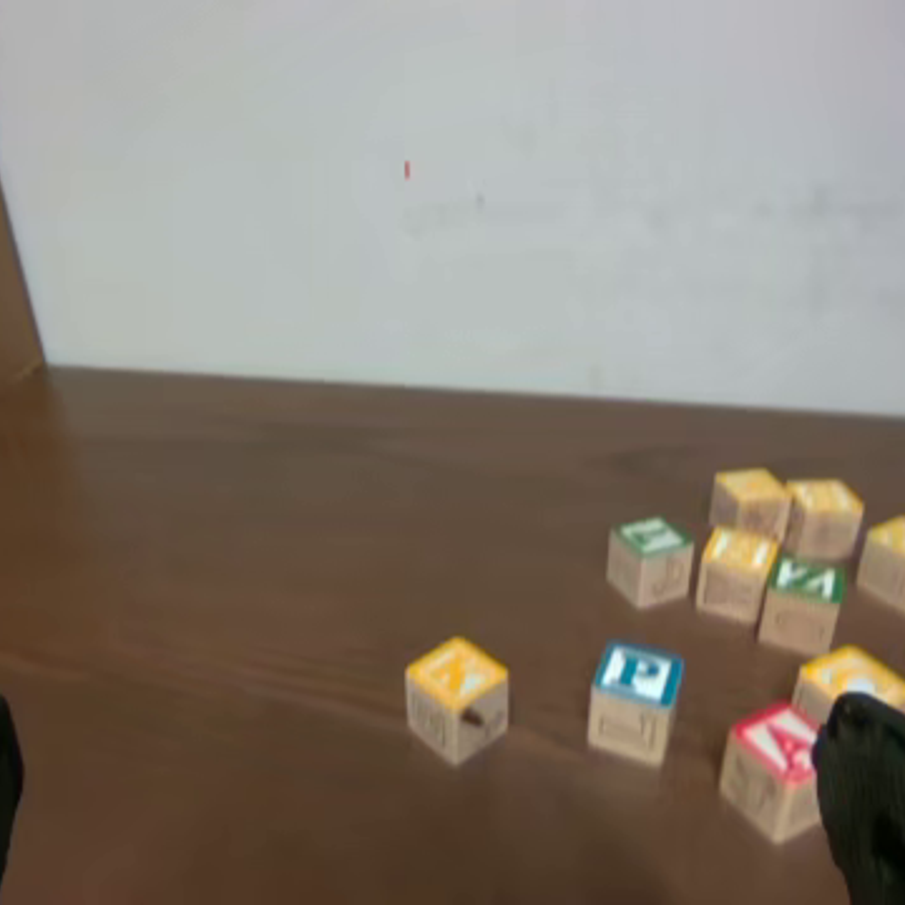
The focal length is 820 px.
Which way must the camera pan, left or right, for the cube at column 770, row 778 to arrive at the middle of the frame?
Right.
In the camera image, if the gripper moves a little to the left, is it moving away from or toward the cube at column 770, row 778?
Away from.
